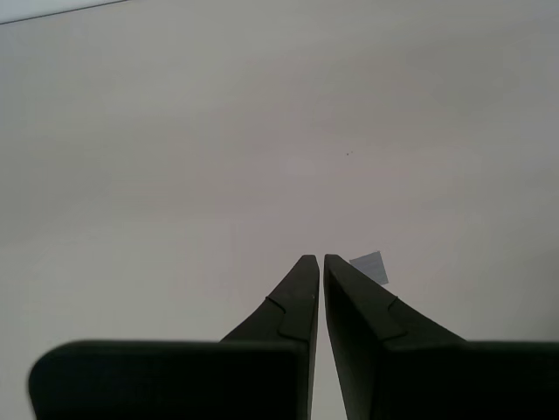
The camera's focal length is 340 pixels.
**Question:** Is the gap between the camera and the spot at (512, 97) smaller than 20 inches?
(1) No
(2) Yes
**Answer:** 2

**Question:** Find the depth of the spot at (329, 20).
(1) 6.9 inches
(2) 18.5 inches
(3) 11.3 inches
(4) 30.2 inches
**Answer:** 3

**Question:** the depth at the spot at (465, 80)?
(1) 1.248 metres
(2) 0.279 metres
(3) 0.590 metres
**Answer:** 2

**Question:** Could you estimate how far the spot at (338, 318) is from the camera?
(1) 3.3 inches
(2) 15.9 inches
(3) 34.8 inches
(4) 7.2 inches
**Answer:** 1

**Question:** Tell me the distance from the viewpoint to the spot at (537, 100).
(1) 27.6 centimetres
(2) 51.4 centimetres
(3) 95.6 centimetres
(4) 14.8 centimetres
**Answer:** 1

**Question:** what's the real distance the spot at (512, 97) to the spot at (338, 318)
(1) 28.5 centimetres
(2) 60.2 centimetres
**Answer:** 1

